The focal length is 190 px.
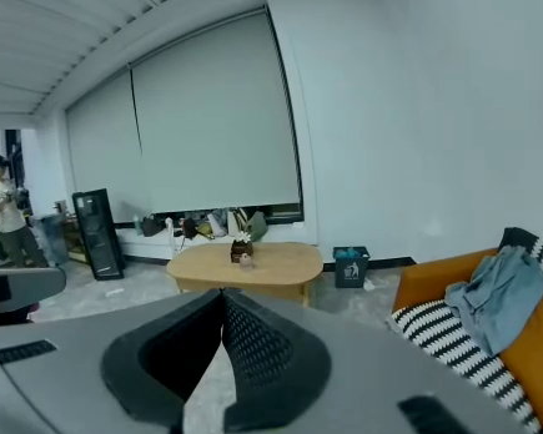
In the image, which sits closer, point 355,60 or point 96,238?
point 355,60

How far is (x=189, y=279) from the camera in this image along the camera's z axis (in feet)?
3.40

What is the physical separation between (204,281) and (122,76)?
2.64m

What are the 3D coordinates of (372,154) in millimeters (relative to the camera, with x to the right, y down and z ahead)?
(832, -479, 1451)

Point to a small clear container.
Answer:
(249,261)

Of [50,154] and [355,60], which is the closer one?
[355,60]

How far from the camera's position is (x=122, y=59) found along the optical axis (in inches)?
51.91

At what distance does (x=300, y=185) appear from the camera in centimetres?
177.5

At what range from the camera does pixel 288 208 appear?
2.09 meters

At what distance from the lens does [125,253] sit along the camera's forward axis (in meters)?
2.03

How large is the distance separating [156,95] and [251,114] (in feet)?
3.78

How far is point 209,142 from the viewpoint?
1.71 m

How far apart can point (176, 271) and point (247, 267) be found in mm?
460

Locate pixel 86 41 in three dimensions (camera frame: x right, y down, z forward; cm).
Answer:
(-205.4, -205.3, 95.1)

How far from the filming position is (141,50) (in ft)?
4.36

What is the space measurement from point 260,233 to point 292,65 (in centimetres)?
147.0

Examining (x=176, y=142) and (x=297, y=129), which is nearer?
(x=297, y=129)

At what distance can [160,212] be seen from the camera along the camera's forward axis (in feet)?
6.54
